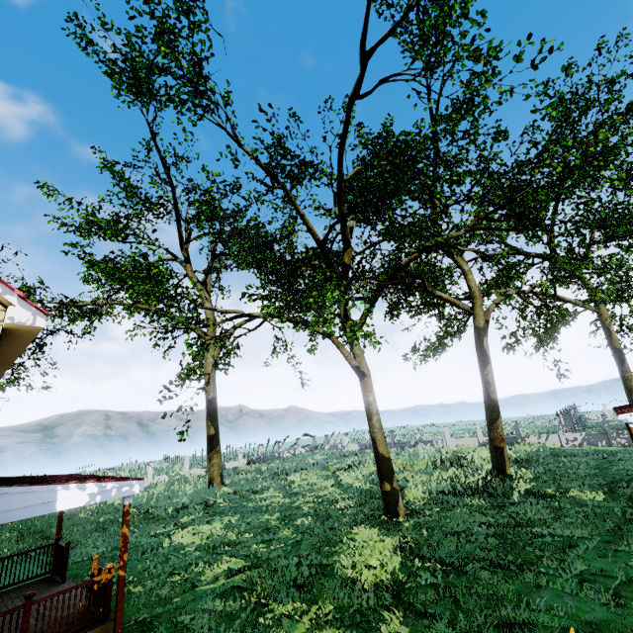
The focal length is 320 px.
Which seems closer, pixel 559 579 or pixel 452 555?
pixel 559 579

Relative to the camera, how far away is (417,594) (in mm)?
7352

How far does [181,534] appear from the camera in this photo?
45.4 ft

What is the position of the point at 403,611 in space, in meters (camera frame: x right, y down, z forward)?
(1.86, 6.34, 6.80)

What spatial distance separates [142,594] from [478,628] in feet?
27.3

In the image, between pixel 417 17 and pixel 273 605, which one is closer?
pixel 273 605

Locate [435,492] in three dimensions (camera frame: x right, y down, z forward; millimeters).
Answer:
(6025, 8875, 16000)

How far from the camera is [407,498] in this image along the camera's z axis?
15289 millimetres

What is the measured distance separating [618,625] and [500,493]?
9.13m

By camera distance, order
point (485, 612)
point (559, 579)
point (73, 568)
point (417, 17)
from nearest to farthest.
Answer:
point (485, 612) → point (559, 579) → point (73, 568) → point (417, 17)

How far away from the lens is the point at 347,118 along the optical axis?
1308 centimetres

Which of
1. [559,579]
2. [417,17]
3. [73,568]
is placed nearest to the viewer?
[559,579]

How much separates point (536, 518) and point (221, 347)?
2307 cm

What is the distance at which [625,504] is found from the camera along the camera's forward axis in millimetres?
11602

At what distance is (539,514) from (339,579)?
8.06 meters

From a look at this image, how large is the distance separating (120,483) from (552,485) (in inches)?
707

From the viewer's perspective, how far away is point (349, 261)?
16625mm

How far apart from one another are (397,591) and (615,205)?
1480 inches

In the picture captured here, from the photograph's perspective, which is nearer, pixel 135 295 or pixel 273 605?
pixel 273 605

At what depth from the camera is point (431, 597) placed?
23.6ft

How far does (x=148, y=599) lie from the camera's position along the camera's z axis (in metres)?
8.28

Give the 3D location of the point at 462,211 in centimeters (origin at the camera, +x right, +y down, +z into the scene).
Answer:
(570, -411, 1236)

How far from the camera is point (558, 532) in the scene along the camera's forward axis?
9789 mm
